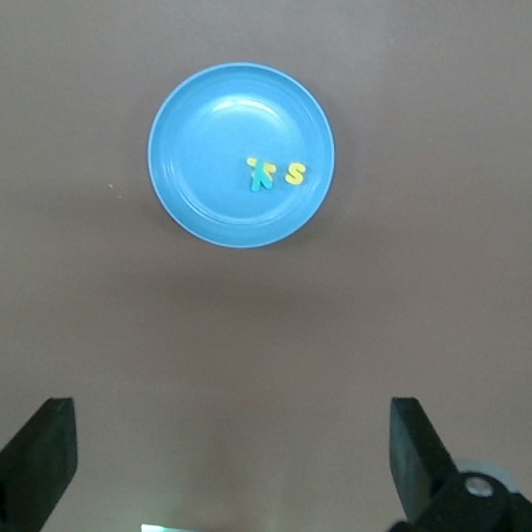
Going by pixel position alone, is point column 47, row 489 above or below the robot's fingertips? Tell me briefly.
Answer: In the photo, point column 47, row 489 is below the robot's fingertips.
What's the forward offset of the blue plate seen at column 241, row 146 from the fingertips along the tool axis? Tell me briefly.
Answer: Still 16.9 inches.
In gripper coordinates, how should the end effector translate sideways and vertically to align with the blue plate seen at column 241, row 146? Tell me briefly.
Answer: Shift 0.8 inches left and 3.6 inches up.
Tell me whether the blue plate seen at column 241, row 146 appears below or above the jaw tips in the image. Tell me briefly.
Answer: The blue plate seen at column 241, row 146 appears above the jaw tips in the image.
